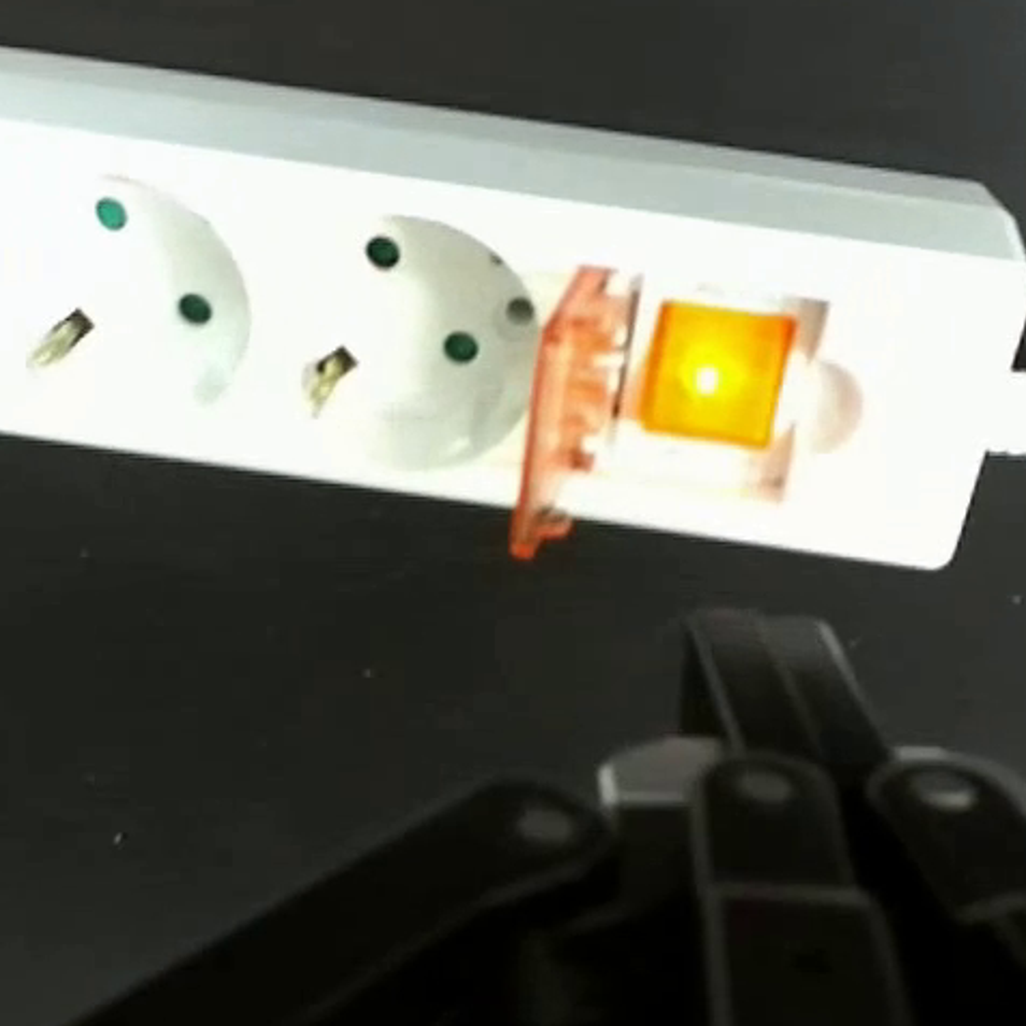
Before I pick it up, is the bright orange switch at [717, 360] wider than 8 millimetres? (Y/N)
Y

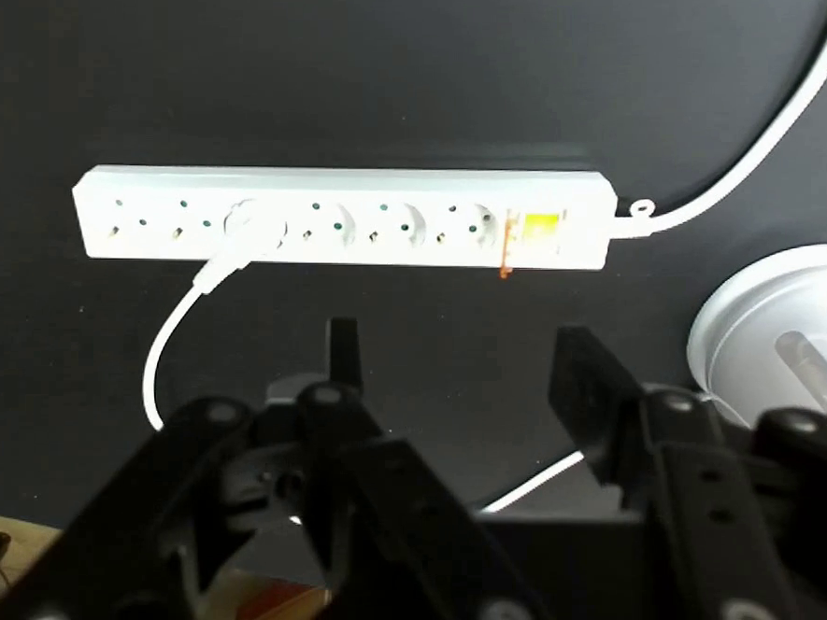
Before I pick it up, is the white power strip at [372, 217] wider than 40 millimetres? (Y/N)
Y

